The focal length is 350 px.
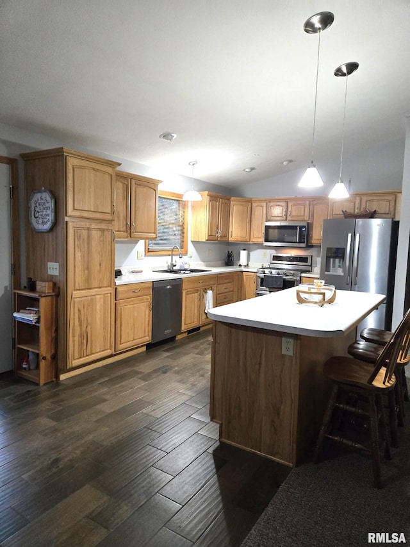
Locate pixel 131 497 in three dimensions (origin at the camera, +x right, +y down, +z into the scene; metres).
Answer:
(-0.38, 1.16, 1.79)

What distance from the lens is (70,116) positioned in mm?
3131

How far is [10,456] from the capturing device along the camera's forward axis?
6.95 ft

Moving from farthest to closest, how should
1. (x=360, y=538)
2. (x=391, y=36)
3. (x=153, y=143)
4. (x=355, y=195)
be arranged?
1. (x=355, y=195)
2. (x=153, y=143)
3. (x=391, y=36)
4. (x=360, y=538)

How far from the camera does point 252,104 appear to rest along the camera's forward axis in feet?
11.2

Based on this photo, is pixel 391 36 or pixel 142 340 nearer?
pixel 391 36

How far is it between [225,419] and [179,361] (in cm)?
161

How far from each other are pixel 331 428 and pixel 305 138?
11.8 ft

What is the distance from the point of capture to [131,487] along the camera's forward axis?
6.13 feet

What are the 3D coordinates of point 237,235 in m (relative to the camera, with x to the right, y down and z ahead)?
(0.60, -0.69, 6.27)

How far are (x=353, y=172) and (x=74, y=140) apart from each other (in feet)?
13.8

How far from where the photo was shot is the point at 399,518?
5.50 ft

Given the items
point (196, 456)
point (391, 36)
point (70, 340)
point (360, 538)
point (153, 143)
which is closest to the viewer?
point (360, 538)

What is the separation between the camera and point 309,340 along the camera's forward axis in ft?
7.02

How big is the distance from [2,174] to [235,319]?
2.61 meters

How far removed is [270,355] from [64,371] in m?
2.16

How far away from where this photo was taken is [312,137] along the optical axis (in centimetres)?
450

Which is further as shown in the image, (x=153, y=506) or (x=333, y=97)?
(x=333, y=97)

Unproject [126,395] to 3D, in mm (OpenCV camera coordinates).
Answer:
(-680, 1054, 2992)

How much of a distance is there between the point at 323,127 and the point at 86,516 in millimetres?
4415

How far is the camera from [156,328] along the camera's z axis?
4289 mm

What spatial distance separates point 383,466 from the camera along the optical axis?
2.10 meters

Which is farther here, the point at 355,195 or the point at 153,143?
the point at 355,195
